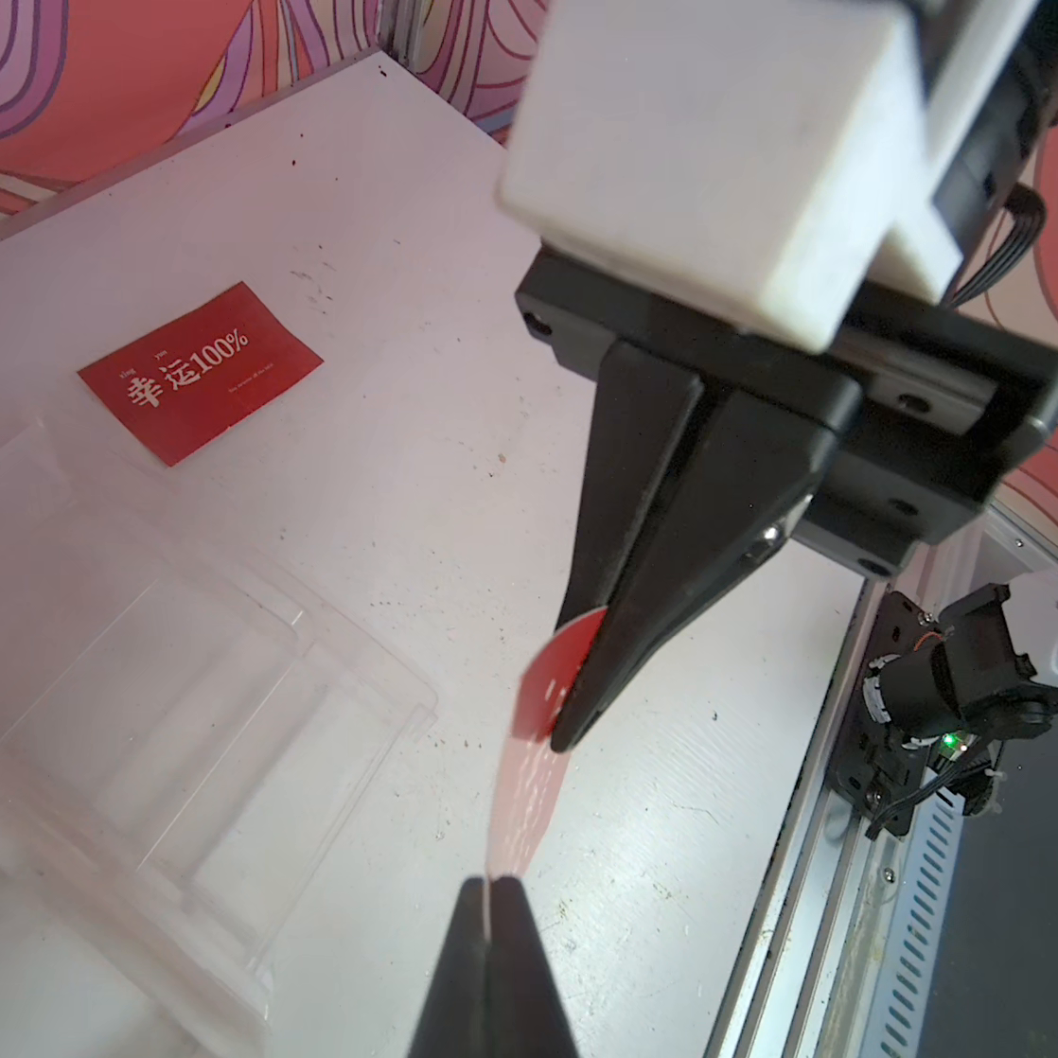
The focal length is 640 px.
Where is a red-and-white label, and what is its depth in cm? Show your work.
Position in the image: (178, 384)
Edges: (121, 421), (275, 318)
Size in pixels = √((275 - 121)² + (421 - 318)²) = 185 px
Physical size ≈ 14.1 cm
Distance from the camera = focal length × physical size / size in pixels = 640 × 14.1 / 185 = 48.8 cm
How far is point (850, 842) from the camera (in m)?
0.477
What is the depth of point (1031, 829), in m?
0.527
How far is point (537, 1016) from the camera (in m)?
0.068
